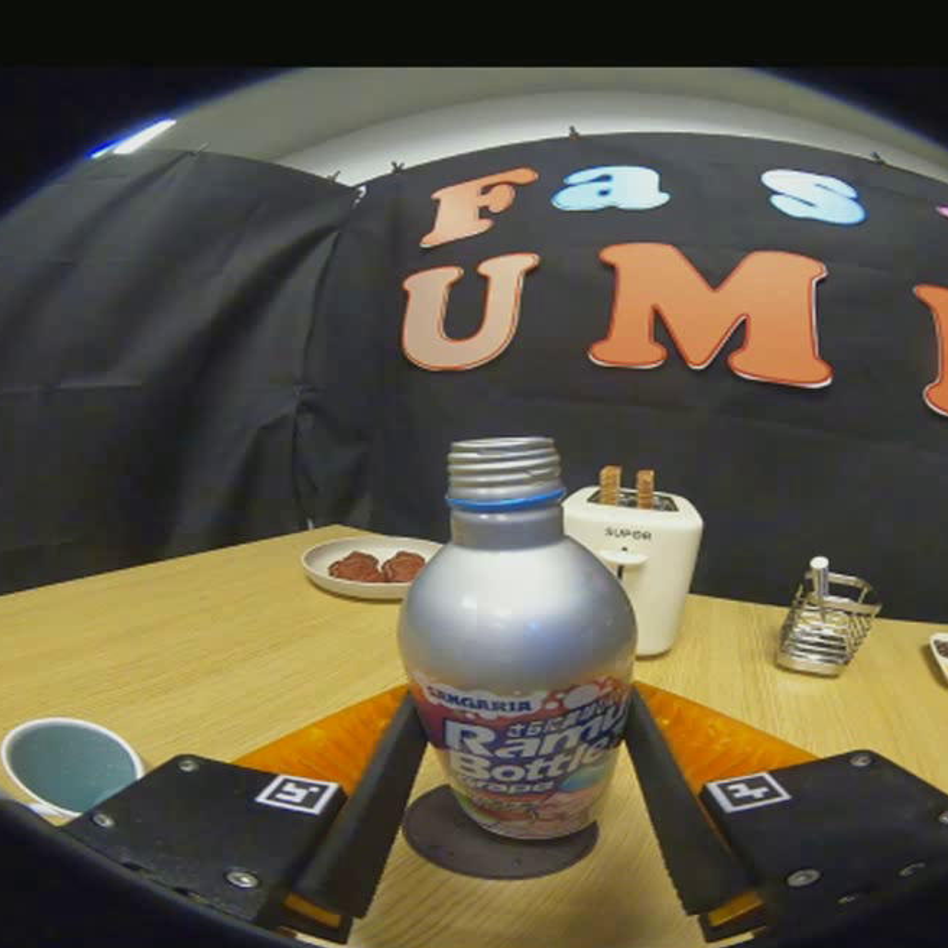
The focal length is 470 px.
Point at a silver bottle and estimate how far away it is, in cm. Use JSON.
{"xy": [516, 626], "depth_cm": 10.4}
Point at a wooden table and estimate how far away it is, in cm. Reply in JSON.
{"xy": [153, 653], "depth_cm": 29.9}
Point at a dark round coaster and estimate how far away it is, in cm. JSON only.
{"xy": [458, 853], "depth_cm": 16.6}
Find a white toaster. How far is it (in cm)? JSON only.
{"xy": [651, 568], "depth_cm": 40.0}
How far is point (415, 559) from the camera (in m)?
0.609
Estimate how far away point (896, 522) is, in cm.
55.8
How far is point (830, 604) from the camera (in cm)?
34.9
